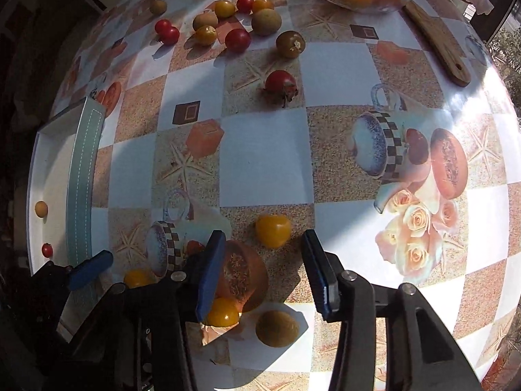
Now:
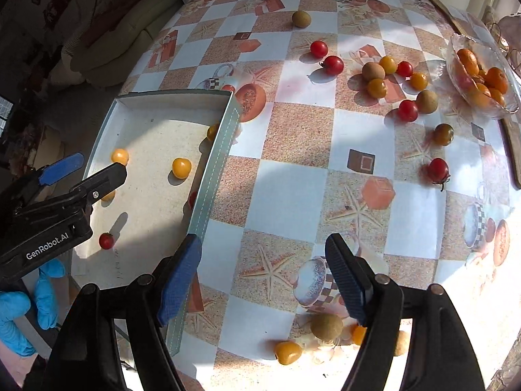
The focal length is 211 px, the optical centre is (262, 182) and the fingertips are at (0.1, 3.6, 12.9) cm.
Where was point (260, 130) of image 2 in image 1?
[115, 119]
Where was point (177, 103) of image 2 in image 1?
[72, 119]
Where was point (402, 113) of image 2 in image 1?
[229, 46]
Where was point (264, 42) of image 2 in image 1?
[130, 41]
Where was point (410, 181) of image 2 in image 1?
[243, 112]
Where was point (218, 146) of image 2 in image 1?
[80, 145]
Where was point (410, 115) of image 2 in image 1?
[236, 43]
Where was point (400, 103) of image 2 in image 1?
[227, 37]
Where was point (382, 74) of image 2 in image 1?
[211, 19]
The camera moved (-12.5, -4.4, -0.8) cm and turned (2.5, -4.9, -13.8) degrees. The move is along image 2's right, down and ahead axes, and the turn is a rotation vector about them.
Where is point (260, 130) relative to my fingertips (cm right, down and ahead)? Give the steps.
In image 1: (115, 119)
Lens distortion: too large to triangulate
Depth ≈ 20.8 cm
Right of the camera ≈ -0.3 cm
Down from the camera ≈ -5.3 cm
Offset = (right, down, depth) − fingertips = (-0.3, -5.3, 20.8) − (0.1, 3.6, 12.9) = (-0.4, -8.9, 7.9) cm
Between the fingers? no
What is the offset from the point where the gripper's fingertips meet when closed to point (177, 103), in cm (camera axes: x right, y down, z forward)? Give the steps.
In image 1: (72, 119)
Lens distortion: too large to triangulate
Depth ≈ 23.1 cm
Right of the camera ≈ -10.5 cm
Down from the camera ≈ -9.8 cm
Offset = (right, down, depth) − fingertips = (-10.5, -9.8, 23.1) − (0.1, 3.6, 12.9) = (-10.6, -13.4, 10.2) cm
Between the fingers? no
